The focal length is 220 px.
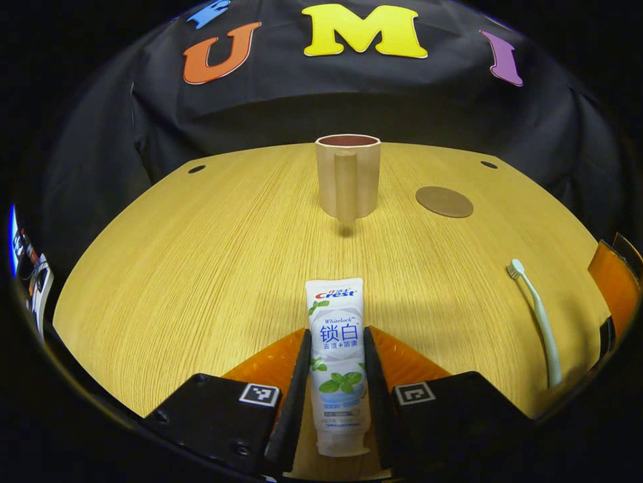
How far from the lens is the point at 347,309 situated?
0.129 m

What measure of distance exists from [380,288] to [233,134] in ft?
2.090

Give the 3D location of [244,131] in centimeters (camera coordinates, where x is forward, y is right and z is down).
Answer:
(53.1, -23.3, -36.7)

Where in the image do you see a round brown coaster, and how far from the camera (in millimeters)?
(444,201), 264 millimeters

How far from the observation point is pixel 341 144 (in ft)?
0.787

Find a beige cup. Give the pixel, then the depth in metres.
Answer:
(347, 176), 0.181 metres

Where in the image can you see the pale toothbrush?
(546, 332)

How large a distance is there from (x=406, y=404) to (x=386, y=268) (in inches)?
5.64

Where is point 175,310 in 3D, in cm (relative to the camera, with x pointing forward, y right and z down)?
(15.9, -14.0, 7.2)

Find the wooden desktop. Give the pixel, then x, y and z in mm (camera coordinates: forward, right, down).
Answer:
(193,268), at (201, -139, 32)

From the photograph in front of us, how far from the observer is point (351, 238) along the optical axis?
220 mm

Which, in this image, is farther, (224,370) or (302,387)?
(224,370)

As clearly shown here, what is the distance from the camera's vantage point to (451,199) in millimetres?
269

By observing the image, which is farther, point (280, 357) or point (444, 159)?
point (444, 159)

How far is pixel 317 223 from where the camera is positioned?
24.4 centimetres

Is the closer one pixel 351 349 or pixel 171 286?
pixel 351 349

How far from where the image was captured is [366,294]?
0.547 ft

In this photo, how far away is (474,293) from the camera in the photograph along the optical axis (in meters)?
0.151

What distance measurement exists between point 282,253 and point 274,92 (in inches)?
21.34

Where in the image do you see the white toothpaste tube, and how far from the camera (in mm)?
(336, 349), 114 mm

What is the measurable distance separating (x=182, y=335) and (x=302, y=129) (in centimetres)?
59.3

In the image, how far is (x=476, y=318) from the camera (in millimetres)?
132
